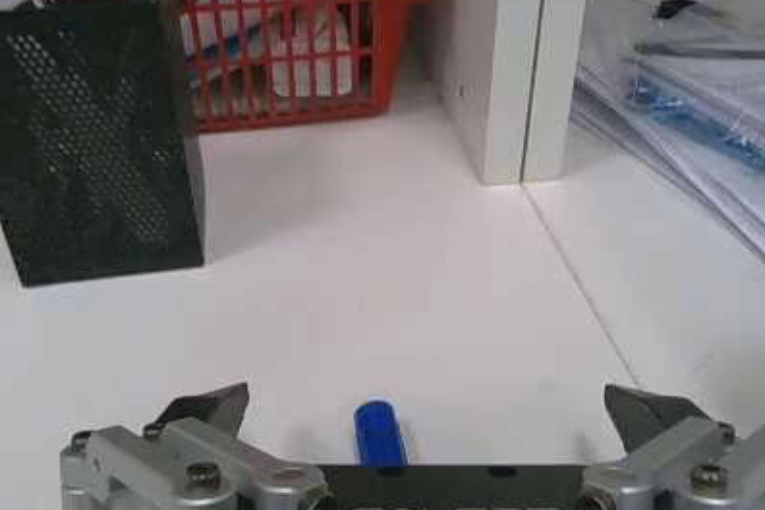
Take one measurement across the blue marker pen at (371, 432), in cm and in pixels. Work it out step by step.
True size ≈ 1.4 cm
Edge pixels: (354, 432), (402, 432)
Size in pixels = 402 - 354 = 48 px
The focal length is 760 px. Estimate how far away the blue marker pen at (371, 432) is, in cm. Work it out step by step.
Distance from the camera = focal length × true size / size in pixels = 760 × 1.4 / 48 = 22.2 cm
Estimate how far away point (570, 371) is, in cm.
26.3
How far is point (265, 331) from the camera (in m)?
0.278
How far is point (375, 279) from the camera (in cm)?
30.3
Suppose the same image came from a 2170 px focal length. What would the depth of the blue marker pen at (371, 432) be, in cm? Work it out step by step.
Distance from the camera = focal length × true size / size in pixels = 2170 × 1.4 / 48 = 63.3 cm
